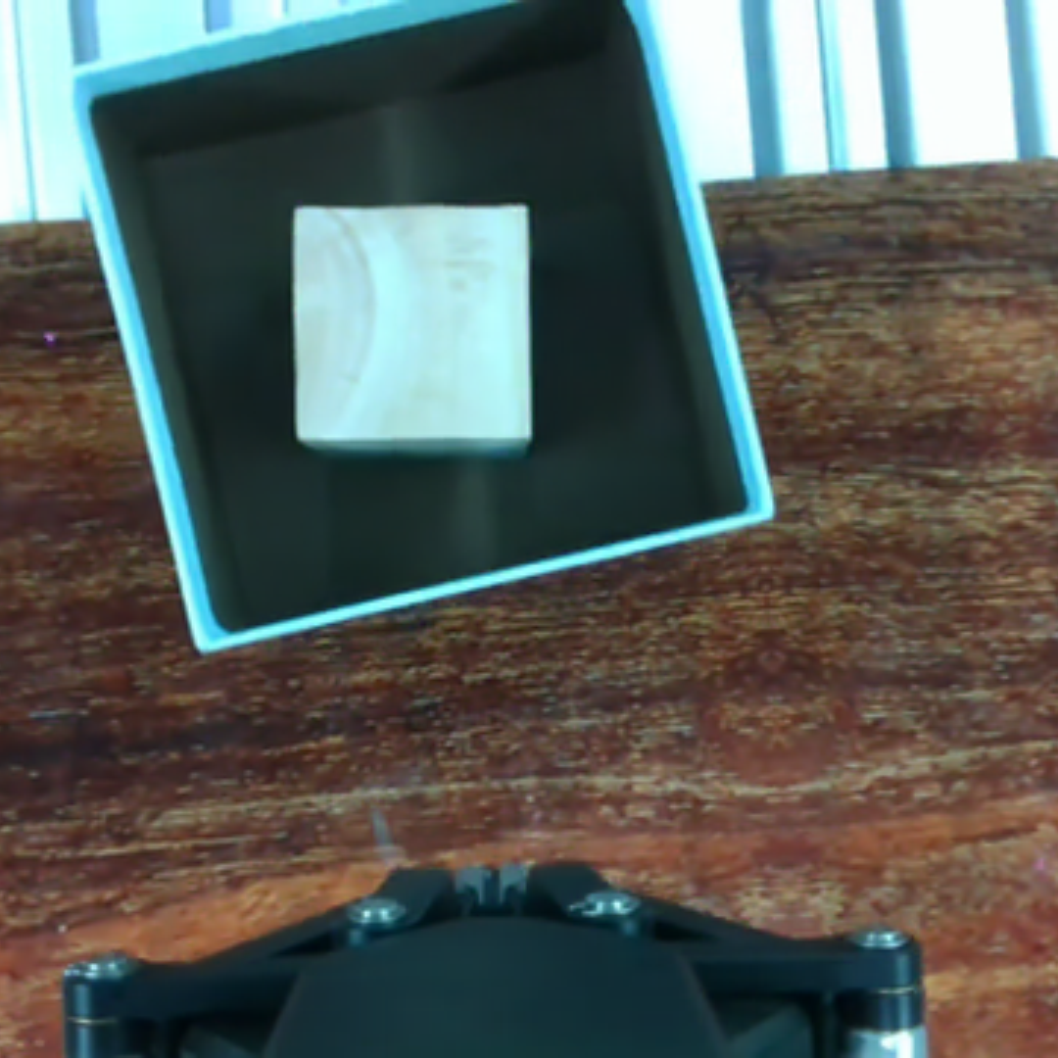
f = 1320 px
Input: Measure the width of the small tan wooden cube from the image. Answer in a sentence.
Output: That'd be about 2.3in.
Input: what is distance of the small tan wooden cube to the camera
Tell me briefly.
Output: Estimated at 13.2in.
